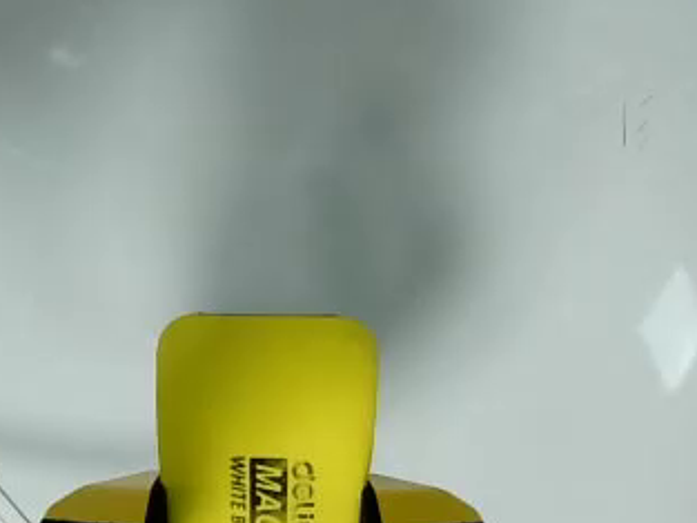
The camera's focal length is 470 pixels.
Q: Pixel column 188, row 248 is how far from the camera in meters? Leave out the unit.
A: 0.166
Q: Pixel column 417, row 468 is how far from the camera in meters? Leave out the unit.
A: 0.176
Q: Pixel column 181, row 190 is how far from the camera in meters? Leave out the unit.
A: 0.166
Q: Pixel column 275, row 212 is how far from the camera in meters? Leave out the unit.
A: 0.171
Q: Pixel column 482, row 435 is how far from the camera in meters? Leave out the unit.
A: 0.181
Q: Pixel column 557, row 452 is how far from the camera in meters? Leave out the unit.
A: 0.186
